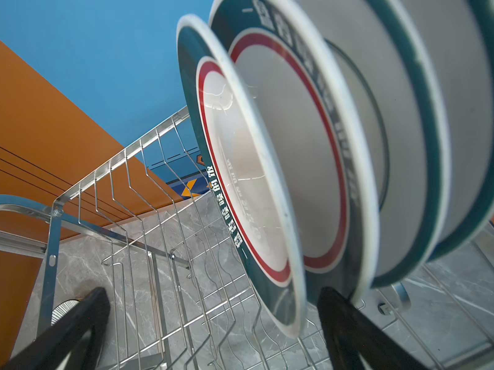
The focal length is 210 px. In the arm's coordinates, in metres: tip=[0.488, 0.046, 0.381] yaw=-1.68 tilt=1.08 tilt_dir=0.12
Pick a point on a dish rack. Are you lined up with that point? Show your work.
Dish rack: at (212, 325)
Spot straight below the gripper: (297, 319)
Error right in the image ≈ -0.170 m
Error up in the image ≈ -0.011 m
Image right, in the arm's axes = (cos(yaw), sin(yaw)) = (cos(-1.68), sin(-1.68)) = (-0.109, -0.994)
Image up, in the arm's axes = (-sin(yaw), cos(yaw)) = (0.994, -0.109)
Move = error right × image right + error up × image up = -0.170 × (-0.109, -0.994) + (-0.011) × (0.994, -0.109) = (0.008, 0.170) m
New position = tip + move = (0.488, 0.046) + (0.008, 0.170) = (0.496, 0.216) m
Distance to move = √(0.008² + 0.170²) = 0.170 m
Lined up (within 0.02 m)? 0.170 ≥ 0.02, so no
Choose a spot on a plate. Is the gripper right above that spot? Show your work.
Plate: at (216, 126)
Spot straight below the gripper: (297, 319)
Error right in the image ≈ -0.009 m
Error up in the image ≈ 0.123 m
Image right, in the arm's axes = (cos(yaw), sin(yaw)) = (cos(-1.68), sin(-1.68)) = (-0.109, -0.994)
Image up, in the arm's axes = (-sin(yaw), cos(yaw)) = (0.994, -0.109)
Move = error right × image right + error up × image up = -0.009 × (-0.109, -0.994) + 0.123 × (0.994, -0.109) = (0.123, -0.004) m
New position = tip + move = (0.488, 0.046) + (0.123, -0.004) = (0.611, 0.042) m
Distance to move = √(0.123² + (-0.004)²) = 0.123 m
Lined up (within 0.02 m)? 0.123 ≥ 0.02, so no
